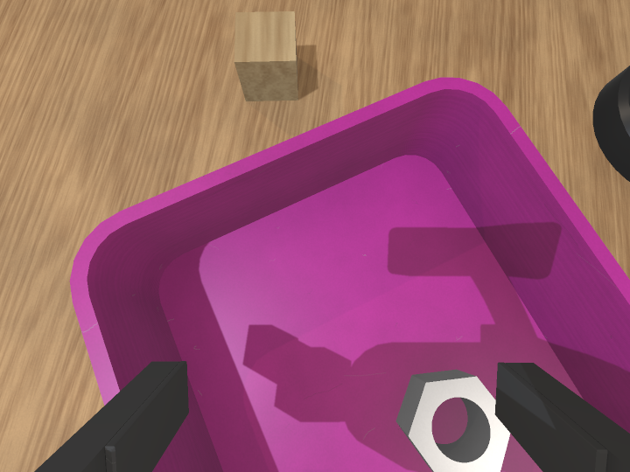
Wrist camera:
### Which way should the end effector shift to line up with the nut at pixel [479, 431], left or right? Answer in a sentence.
In this image, the nut at pixel [479, 431] sits on the gripper's right.

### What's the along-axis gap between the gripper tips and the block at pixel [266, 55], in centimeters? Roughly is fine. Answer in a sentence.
Ignoring sideways offset, the block at pixel [266, 55] is ahead of the fingertips along the approach axis by 7 cm.

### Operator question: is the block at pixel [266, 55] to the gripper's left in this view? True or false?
true

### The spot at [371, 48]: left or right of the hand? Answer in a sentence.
The side of the gripper that the spot at [371, 48] is on is the right.

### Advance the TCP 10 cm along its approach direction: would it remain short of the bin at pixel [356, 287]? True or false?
false

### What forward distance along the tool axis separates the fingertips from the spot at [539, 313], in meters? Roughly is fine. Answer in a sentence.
In the pointing direction, the distance still to close between the jaws and the spot at [539, 313] is 0.06 m.

